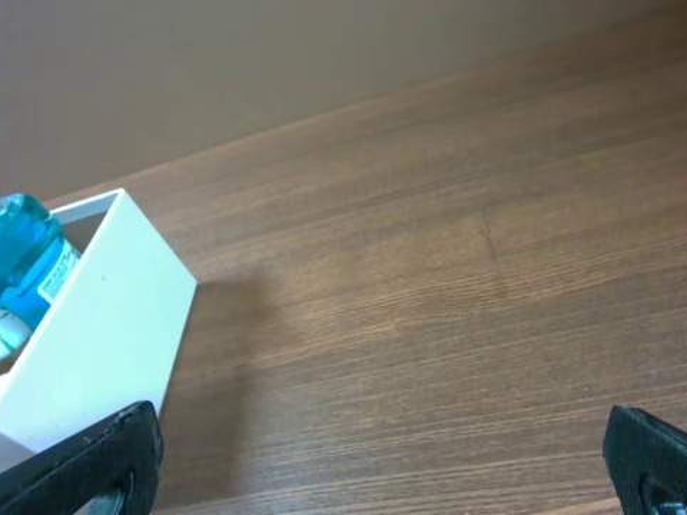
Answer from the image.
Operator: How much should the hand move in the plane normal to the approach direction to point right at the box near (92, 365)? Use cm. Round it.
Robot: The alignment correction needed for the box near (92, 365) in the gripper's own frame is 17 cm to the left and 9 cm down.
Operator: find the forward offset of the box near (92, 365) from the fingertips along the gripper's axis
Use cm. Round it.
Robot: 14 cm or so.
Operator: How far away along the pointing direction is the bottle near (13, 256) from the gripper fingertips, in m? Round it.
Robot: 0.17 m more.
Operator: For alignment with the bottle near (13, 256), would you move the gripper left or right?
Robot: Pretty sure it's left.
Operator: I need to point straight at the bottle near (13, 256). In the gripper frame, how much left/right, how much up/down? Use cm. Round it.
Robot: Go 22 cm to the left and 4 cm down.
